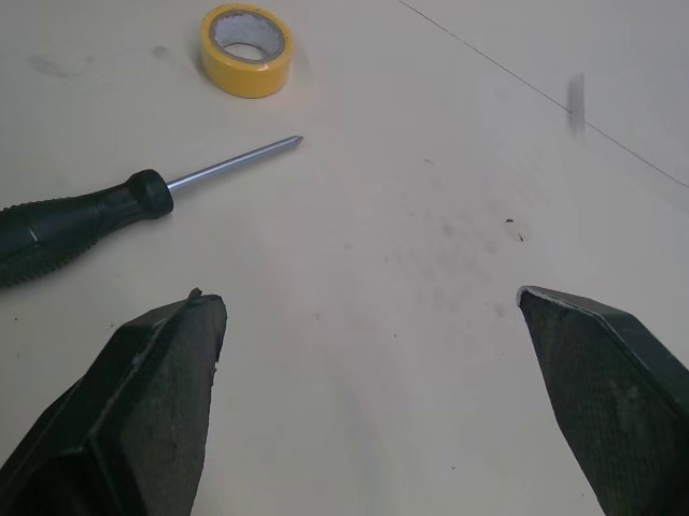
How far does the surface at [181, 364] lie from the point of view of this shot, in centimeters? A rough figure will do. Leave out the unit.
7
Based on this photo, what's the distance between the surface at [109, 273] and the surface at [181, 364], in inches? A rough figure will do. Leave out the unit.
4
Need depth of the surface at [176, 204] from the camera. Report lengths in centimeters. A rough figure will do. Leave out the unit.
18
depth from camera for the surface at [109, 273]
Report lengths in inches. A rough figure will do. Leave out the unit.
7
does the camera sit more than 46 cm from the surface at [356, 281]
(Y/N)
N
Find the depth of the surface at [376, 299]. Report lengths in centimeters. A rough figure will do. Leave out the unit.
19
